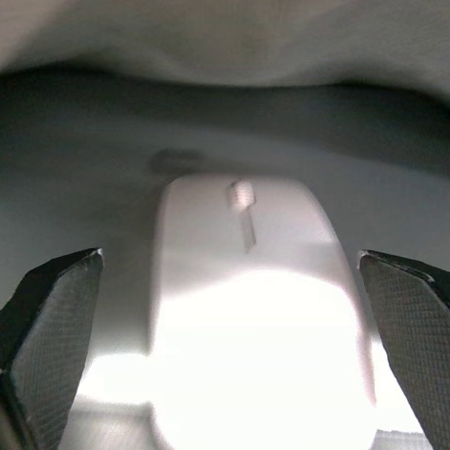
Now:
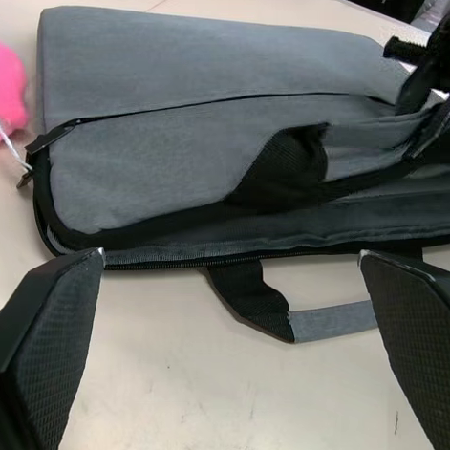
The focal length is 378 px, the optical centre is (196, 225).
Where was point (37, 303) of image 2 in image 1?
on the gripper
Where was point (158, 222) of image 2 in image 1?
out of view
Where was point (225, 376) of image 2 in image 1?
out of view
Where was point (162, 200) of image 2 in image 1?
out of view
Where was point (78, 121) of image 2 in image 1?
out of view
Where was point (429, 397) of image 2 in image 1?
on the gripper
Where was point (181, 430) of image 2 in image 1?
out of view
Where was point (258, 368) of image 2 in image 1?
out of view
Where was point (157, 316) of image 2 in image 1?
out of view
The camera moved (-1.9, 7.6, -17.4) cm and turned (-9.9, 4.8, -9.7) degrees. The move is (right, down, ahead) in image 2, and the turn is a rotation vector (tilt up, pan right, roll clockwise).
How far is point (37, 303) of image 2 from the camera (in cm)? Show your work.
In image 1: it moves with the camera, so can't triangulate
Depth by eye ~ 6.7 cm
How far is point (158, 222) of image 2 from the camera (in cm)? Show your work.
In image 1: out of view, so can't triangulate
Depth by eye ~ 20.2 cm
